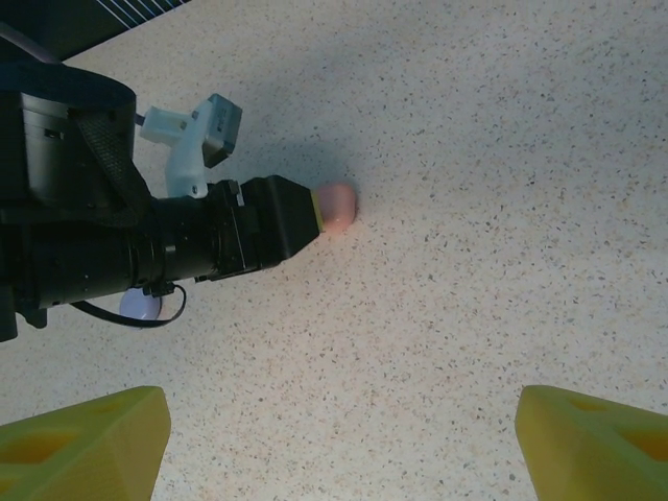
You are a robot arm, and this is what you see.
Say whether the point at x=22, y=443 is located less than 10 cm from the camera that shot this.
yep

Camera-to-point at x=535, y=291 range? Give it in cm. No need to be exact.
28

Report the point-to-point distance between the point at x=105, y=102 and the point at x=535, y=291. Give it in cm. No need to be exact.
28

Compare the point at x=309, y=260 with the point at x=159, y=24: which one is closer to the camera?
point at x=309, y=260

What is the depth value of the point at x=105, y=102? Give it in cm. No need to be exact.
19

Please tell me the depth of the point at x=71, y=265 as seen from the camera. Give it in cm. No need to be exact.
21

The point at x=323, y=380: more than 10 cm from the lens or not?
yep

